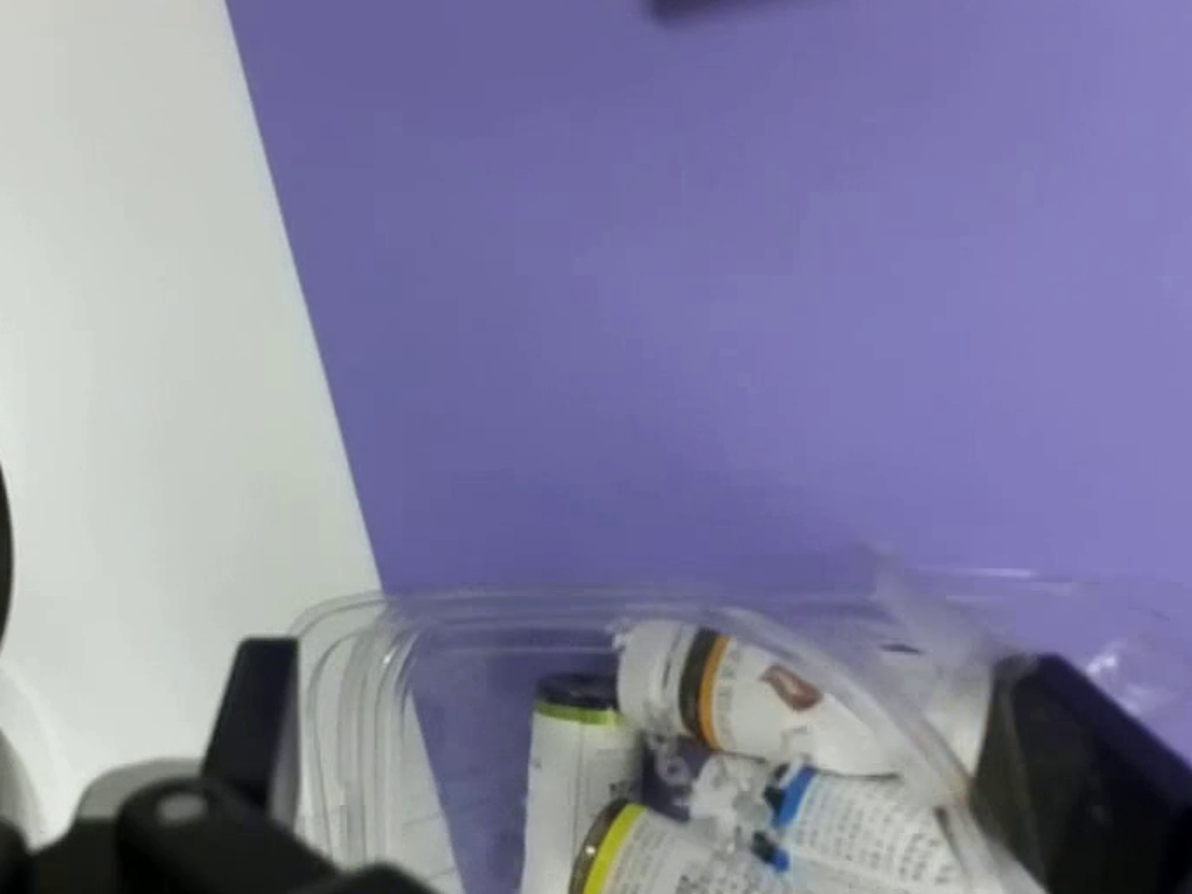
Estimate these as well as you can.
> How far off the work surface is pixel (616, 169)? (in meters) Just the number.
0.000
